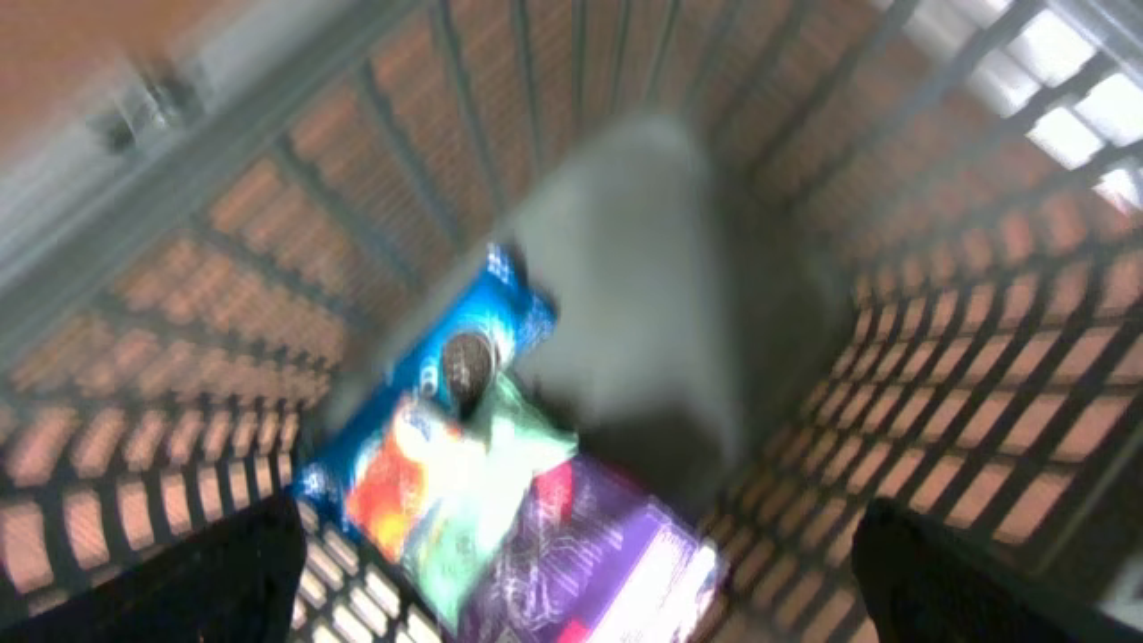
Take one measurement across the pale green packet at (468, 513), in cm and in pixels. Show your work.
Physical span: about 12.2 cm
Endpoints: (419, 586), (537, 412)
Span in the image = sqrt((537 - 419)^2 + (586 - 412)^2) = 210 px
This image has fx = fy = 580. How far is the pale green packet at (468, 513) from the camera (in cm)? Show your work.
Distance from the camera = focal length * physical span / span in the image = 580 * 12.2 / 210 = 33.7 cm
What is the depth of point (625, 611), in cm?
26.6
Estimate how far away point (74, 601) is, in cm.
6.2
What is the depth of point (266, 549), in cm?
8.8
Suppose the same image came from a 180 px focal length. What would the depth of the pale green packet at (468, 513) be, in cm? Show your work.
Distance from the camera = focal length * physical span / span in the image = 180 * 12.2 / 210 = 10.5 cm
